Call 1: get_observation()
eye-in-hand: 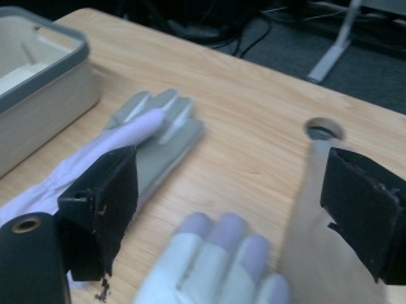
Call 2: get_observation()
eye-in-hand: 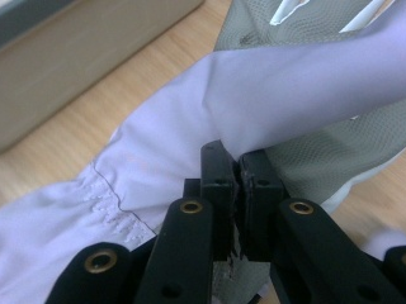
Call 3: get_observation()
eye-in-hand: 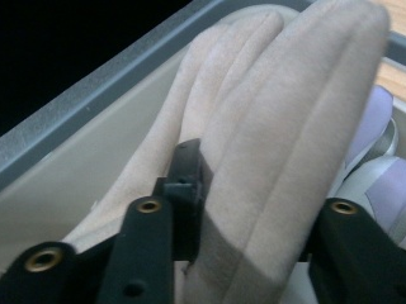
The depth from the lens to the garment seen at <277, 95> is 7 centimetres.
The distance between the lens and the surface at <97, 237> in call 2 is 17 centimetres.
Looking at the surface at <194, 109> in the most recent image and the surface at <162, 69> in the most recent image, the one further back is the surface at <162, 69> in the most recent image.
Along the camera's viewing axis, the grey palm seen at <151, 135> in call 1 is 29 centimetres out.
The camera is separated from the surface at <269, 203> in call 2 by 8 centimetres.
